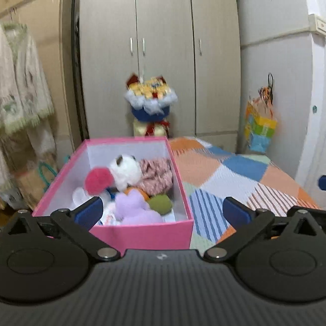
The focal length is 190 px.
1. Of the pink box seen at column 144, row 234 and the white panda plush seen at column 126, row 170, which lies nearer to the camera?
The pink box
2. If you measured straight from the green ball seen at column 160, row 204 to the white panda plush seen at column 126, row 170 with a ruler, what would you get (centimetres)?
Around 9.2 centimetres
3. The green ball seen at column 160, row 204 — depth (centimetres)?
Around 34.8 centimetres
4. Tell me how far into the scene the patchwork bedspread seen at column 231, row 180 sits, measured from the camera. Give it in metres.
Around 0.464 metres
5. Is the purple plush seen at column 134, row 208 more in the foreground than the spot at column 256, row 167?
Yes
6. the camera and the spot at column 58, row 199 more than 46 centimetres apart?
No
